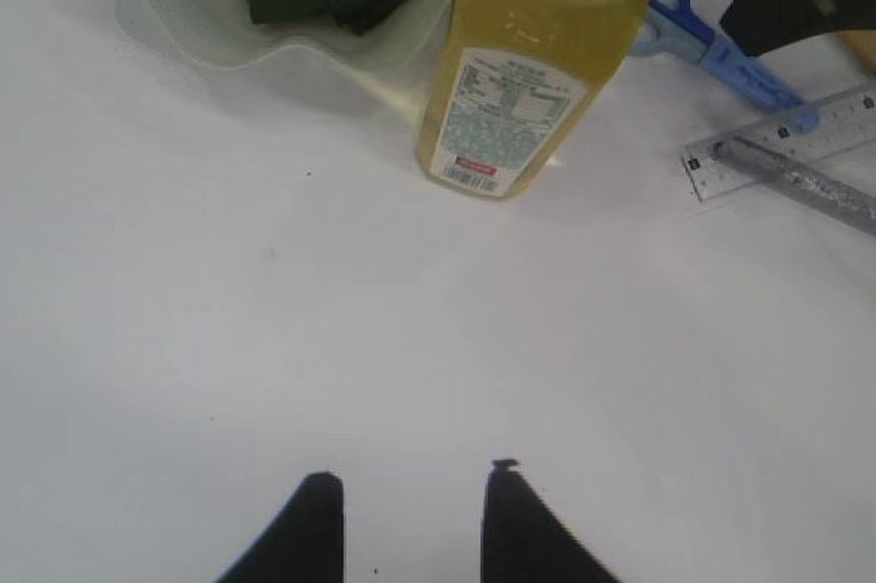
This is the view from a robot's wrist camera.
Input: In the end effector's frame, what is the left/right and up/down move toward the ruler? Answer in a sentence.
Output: Translate 18.7 centimetres right and 2.9 centimetres up.
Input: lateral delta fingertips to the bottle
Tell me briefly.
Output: 3.6 centimetres right.
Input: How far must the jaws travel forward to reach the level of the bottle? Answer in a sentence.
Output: It's 16.0 centimetres.
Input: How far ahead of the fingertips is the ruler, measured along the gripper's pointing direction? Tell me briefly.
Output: Looks like 28.3 centimetres.
